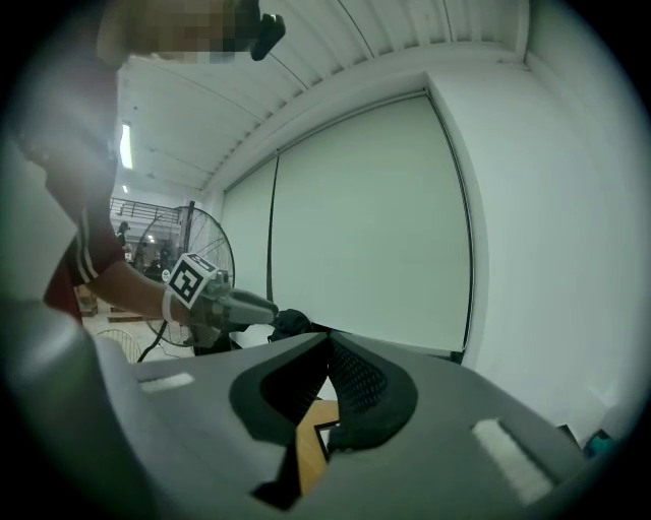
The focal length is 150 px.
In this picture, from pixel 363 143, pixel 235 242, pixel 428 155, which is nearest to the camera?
pixel 428 155

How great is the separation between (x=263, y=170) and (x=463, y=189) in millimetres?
2230

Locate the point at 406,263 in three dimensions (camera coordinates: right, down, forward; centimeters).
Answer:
(49.2, 3.9, 88.6)

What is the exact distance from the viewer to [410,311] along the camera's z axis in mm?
852

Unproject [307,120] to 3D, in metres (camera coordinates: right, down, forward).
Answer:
(-0.199, -1.430, 1.280)

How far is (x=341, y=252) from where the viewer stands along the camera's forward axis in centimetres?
114.4

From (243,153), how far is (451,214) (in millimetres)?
2564

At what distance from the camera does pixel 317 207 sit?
129.8cm

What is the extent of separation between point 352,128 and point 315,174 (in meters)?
0.554

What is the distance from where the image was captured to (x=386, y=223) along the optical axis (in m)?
0.969

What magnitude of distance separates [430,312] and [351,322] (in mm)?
545

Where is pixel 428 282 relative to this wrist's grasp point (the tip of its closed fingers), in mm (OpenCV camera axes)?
(611, 99, 700)

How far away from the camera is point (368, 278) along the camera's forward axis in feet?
3.337

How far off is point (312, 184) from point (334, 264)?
2.566 feet

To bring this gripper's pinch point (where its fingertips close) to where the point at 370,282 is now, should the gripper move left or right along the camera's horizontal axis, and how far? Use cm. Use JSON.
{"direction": "right", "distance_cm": 30.4}

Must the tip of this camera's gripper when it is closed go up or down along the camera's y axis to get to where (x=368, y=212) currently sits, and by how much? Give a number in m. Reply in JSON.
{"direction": "up", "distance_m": 0.368}

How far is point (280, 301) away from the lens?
1.515 metres

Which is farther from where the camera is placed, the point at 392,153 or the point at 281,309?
the point at 281,309

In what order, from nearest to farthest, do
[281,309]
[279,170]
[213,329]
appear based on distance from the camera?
[213,329] < [281,309] < [279,170]

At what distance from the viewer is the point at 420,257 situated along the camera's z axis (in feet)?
2.761

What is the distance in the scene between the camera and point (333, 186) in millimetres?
1221

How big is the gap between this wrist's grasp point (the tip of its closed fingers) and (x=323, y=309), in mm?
1162

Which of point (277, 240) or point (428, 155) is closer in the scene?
point (428, 155)

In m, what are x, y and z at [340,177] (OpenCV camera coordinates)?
(0.112, -0.666, 1.188)

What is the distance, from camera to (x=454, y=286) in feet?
2.369

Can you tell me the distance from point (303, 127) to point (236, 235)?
1772 mm

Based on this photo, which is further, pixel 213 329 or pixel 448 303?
pixel 448 303
